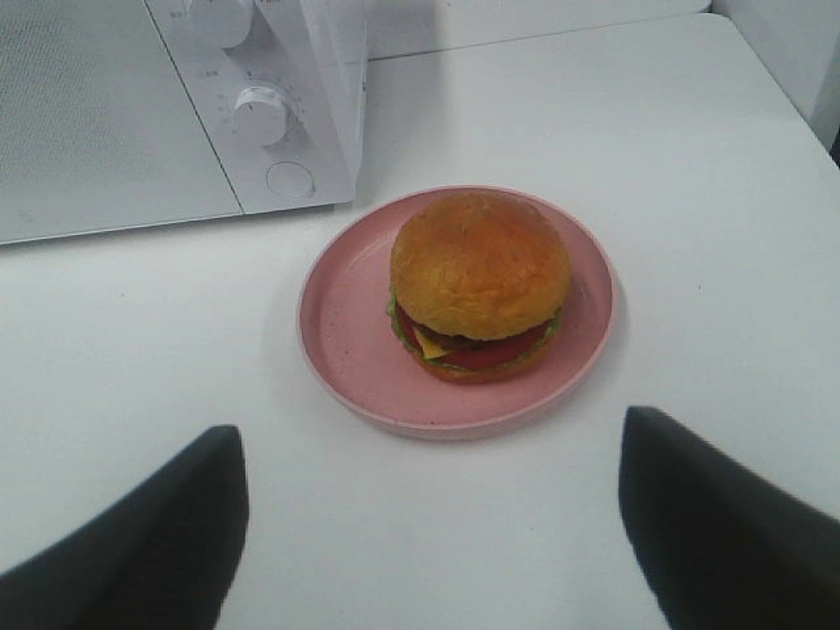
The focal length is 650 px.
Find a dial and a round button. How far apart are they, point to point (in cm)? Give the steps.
Dial: at (219, 29), depth ≈ 39.3 cm
Round button: at (290, 180), depth ≈ 49.8 cm
Difference in the image plane ≈ 7.4 cm
Depth difference = 49.8 - 39.3 = 10.5 cm
Distance = √(difference in the image plane² + depth difference²) = √(7.4² + 10.5²) = 12.8 cm
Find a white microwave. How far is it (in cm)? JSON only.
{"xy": [150, 112], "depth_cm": 45.1}
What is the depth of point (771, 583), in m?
0.07
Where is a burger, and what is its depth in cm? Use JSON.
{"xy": [479, 261], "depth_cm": 34.1}
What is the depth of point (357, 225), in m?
0.47
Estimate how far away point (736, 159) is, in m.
0.52
